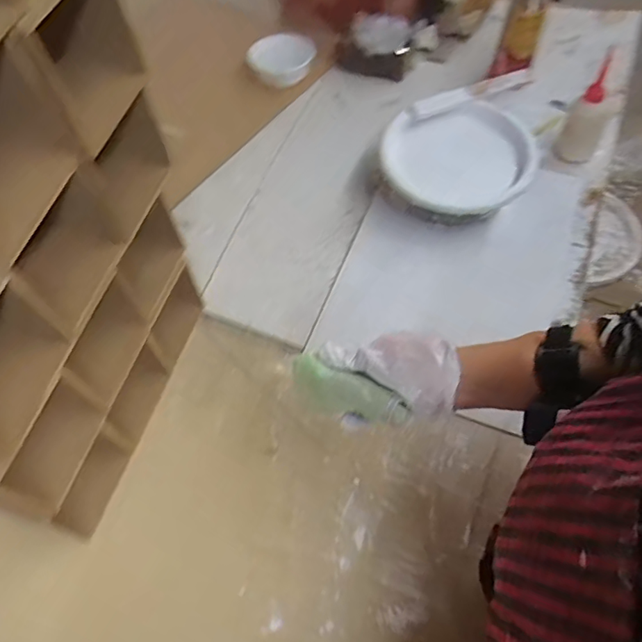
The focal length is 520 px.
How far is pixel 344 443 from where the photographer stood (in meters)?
0.649

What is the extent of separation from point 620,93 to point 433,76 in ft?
1.108

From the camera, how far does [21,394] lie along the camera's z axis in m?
0.444

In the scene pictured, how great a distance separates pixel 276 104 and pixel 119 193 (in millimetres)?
697

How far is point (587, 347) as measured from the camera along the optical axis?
1.455 feet

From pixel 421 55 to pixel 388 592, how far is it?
0.907 metres

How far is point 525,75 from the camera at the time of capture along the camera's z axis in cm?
84.5

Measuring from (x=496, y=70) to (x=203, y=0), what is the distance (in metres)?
0.744

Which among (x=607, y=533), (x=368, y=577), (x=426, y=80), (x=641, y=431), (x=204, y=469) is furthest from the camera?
(x=426, y=80)

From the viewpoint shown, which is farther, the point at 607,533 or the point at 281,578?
the point at 281,578

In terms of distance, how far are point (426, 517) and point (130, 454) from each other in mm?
358

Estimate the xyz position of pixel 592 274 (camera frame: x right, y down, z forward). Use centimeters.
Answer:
(63.4, -10.8, 122.3)

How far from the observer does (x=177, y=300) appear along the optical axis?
681 millimetres

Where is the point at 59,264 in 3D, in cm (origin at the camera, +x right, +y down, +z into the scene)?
(-22.2, -4.8, 44.4)

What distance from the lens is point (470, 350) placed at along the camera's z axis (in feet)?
1.629

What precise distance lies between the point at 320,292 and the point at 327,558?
35.7 cm

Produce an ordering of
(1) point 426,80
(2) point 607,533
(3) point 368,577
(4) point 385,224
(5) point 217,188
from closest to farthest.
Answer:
1. (2) point 607,533
2. (3) point 368,577
3. (4) point 385,224
4. (5) point 217,188
5. (1) point 426,80

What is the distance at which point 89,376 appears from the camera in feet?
1.789

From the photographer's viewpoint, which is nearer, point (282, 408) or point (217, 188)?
point (282, 408)

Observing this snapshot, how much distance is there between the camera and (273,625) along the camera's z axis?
0.561 m

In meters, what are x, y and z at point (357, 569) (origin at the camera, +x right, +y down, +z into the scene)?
(0.041, 0.276, 0.582)

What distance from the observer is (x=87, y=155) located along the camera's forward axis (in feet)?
1.409

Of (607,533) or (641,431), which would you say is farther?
(641,431)
